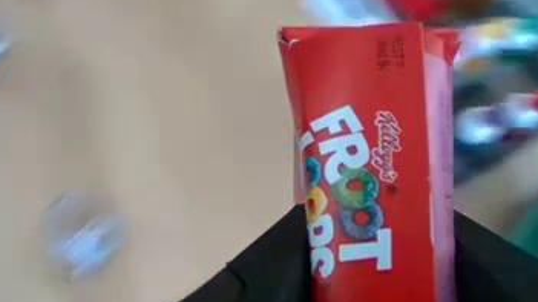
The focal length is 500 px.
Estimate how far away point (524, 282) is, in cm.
7.0
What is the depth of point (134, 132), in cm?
39.2
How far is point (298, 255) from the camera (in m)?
0.081
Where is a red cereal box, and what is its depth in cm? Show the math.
Position in the image: (367, 74)
Opposite edges: (307, 212), (450, 209)
Size in pixels = √((450 - 307)² + (212 - 209)²) = 143 px
True size ≈ 2.5 cm
Distance from the camera = focal length · true size / size in pixels = 500 · 2.5 / 143 = 8.7 cm
